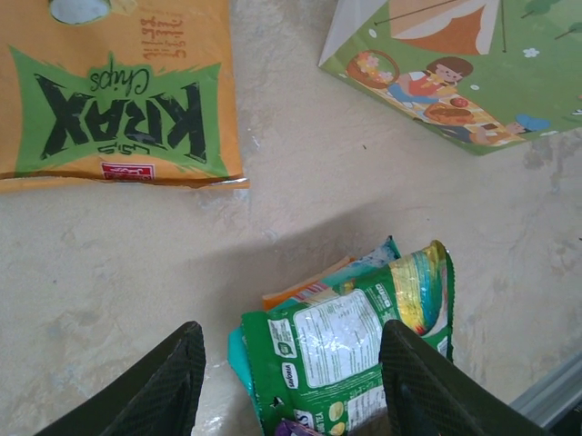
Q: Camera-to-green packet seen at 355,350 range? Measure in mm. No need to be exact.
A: 233 millimeters
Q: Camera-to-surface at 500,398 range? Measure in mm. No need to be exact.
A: 376 millimeters
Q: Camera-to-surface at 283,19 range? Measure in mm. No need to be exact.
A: 312 millimeters
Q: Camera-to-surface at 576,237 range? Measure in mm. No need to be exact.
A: 448 millimeters
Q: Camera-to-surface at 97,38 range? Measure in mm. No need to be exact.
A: 219 millimeters
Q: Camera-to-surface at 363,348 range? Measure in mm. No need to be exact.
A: 235 millimeters
